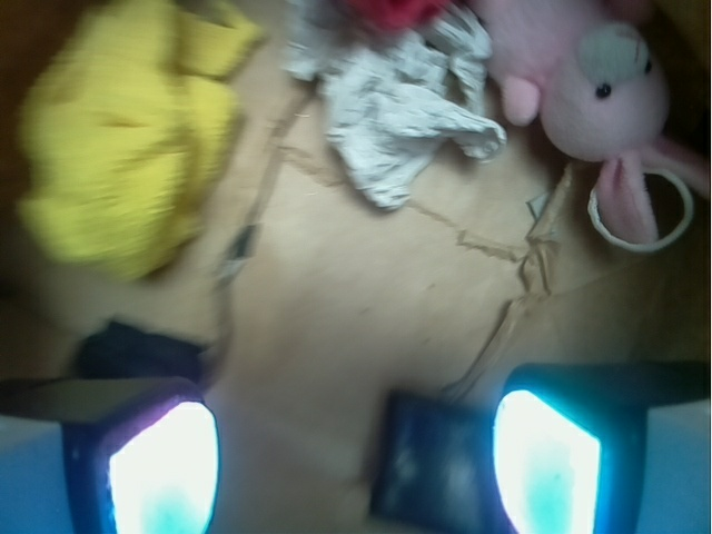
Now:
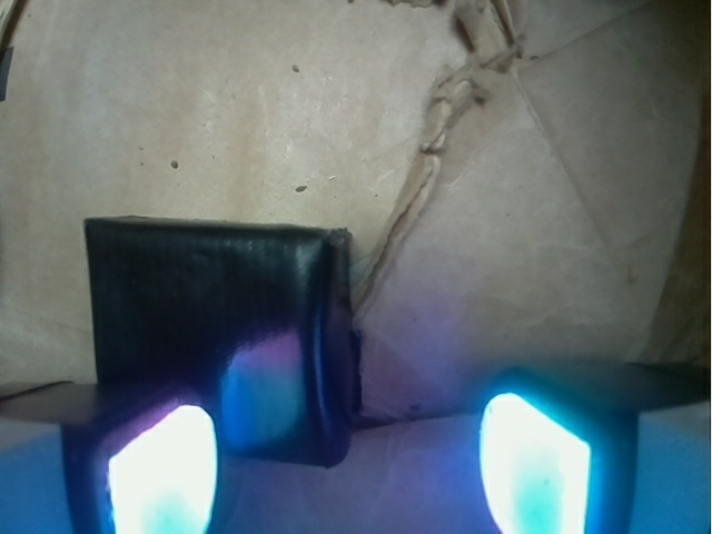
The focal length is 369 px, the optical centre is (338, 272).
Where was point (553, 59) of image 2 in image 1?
[565, 296]
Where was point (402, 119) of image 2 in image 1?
[486, 317]
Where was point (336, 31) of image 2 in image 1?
[460, 269]
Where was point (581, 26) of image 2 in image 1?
[583, 280]
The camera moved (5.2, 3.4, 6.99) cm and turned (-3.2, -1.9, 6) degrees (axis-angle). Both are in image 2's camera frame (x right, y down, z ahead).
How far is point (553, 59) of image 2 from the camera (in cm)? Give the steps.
In image 1: (565, 296)
Lens distortion: too large to triangulate
Depth by eye: about 6.8 cm
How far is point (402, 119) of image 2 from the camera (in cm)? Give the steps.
In image 1: (486, 317)
Lens distortion: small
Corrected for the turn = (486, 317) rotated by (3.2, 1.9, -6) degrees = (503, 280)
Shift in y = 280 - 119 = 161 px
Pixels from centre = 280 - 272 = 8 px
Depth = (focal length * move down - pixels from centre * move ahead) / shift = (369 * 3.4 - 8 * 6.99) / 161 = (1254.6 - 55.92) / 161 = 1198.68 / 161 = 7.4 cm
